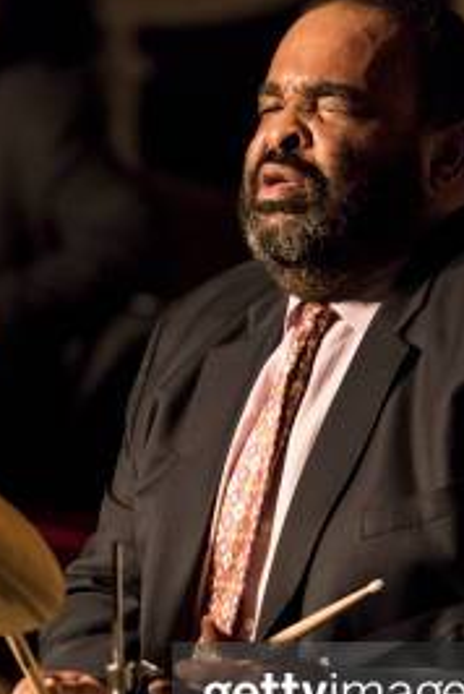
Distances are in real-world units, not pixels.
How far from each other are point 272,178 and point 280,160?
2 cm

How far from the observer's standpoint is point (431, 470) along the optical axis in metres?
7.66

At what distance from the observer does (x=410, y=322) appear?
7.90 meters

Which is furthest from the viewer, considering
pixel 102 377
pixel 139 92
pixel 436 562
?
pixel 139 92

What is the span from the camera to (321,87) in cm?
781

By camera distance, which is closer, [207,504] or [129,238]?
[207,504]

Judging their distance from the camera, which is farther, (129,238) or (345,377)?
(129,238)

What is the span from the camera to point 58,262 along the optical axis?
493 inches

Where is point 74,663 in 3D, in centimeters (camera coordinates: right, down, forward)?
(-17, 35, 818)

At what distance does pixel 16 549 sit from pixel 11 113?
5.49 metres

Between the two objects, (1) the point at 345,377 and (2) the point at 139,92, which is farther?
(2) the point at 139,92

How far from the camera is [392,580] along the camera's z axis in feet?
25.1

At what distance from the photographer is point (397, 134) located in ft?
25.8

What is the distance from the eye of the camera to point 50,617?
7.19 metres

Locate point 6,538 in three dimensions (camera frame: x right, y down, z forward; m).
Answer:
(-0.21, 0.18, 7.10)

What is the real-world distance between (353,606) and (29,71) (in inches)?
198

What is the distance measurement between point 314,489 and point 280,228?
0.28 metres

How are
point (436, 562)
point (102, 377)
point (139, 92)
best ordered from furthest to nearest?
point (139, 92)
point (102, 377)
point (436, 562)

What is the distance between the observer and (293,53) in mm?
7842

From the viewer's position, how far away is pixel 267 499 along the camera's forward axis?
799 cm

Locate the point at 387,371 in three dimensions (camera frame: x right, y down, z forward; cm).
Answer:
(16, 3, 785)

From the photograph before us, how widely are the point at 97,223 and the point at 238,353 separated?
4424 mm

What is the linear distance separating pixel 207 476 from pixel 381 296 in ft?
0.91
